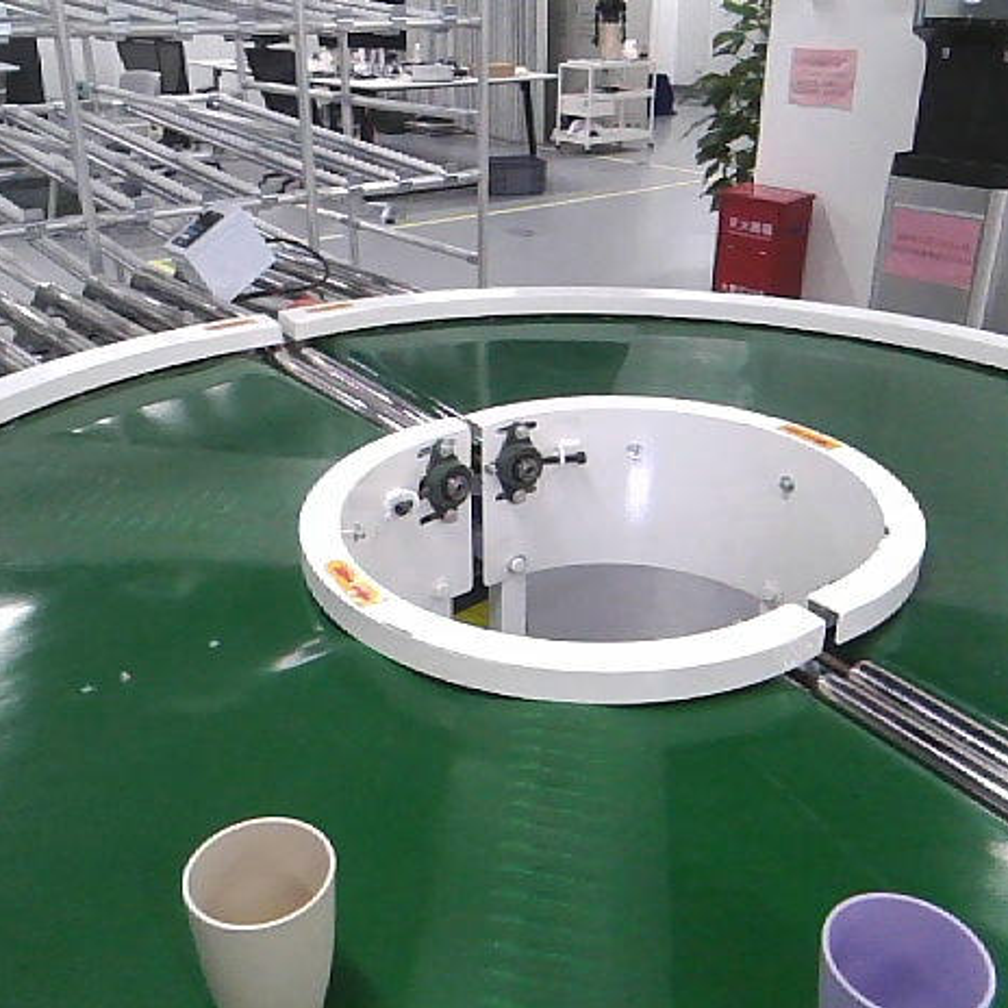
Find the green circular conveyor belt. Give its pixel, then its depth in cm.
(55, 657), 93.3 cm
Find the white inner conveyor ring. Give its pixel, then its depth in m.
(559, 548), 1.427 m
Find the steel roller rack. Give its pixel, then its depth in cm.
(81, 168), 230.4 cm
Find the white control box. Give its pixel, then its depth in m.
(224, 255), 2.061 m
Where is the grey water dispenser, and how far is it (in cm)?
(974, 224), 324.1 cm
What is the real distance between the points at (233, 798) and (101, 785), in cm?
10.3
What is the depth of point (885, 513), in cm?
110.3
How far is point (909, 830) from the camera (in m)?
0.74
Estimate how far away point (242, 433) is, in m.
1.39
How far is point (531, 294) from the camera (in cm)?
184.2
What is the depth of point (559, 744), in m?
0.81
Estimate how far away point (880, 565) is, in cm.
98.8
